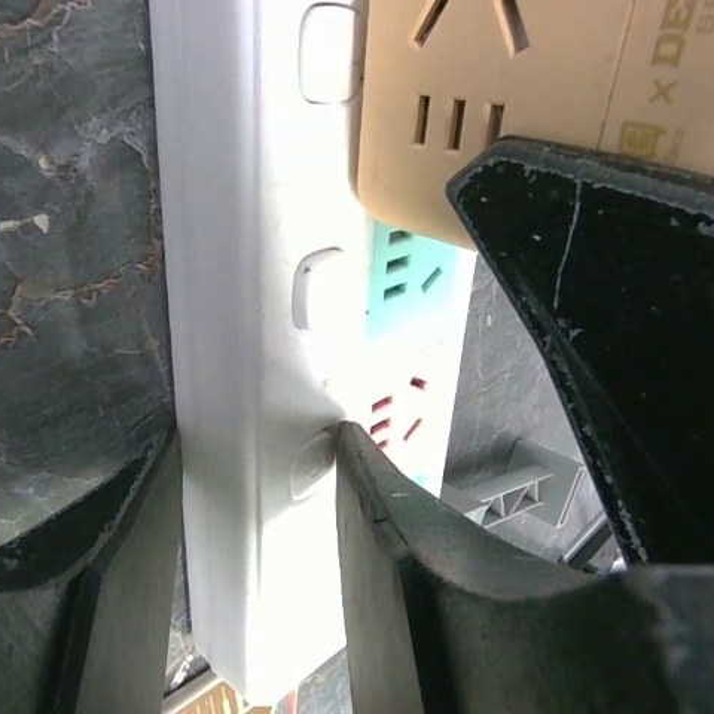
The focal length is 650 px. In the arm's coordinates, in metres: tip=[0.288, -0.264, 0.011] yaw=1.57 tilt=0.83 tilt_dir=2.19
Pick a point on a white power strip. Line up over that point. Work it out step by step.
White power strip: pixel (240, 223)
Where the gripper would land: (254, 439)
Offset right in the image ≈ -0.013 m
Offset up in the image ≈ 0.054 m
Image right, in the arm's axes = (cos(yaw), sin(yaw)) = (cos(1.57), sin(1.57)) = (0.001, 1.000)
Image up, in the arm's axes = (-sin(yaw), cos(yaw)) = (-1.000, 0.001)
Move = offset right · image right + offset up · image up = -0.013 · (0.001, 1.000) + 0.054 · (-1.000, 0.001) = (-0.054, -0.013) m
Goal = tip + move = (0.288, -0.264) + (-0.054, -0.013) = (0.234, -0.277) m
Length of the move = √((-0.054)² + (-0.013)²) = 0.056 m
Lined up already (within 0.02 m)? 0.056 ≥ 0.02, so no
